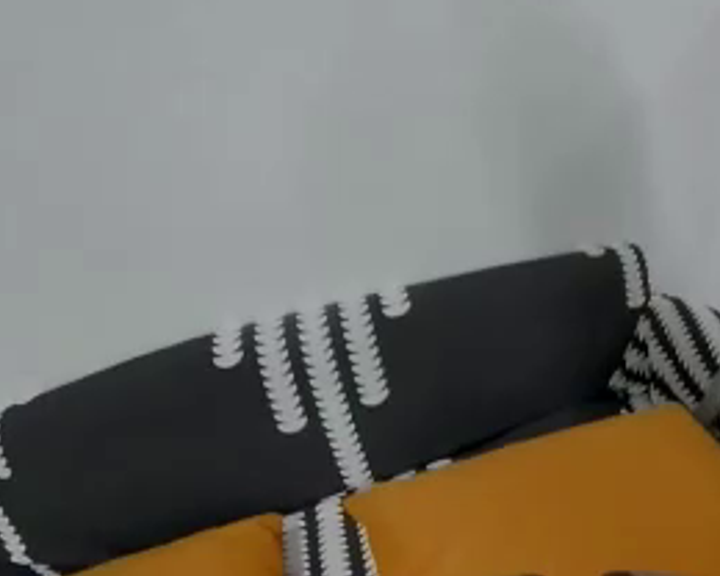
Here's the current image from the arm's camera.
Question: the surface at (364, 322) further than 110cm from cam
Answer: nope

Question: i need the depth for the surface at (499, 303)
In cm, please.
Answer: 66.0cm

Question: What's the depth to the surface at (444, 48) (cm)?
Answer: 58.9cm

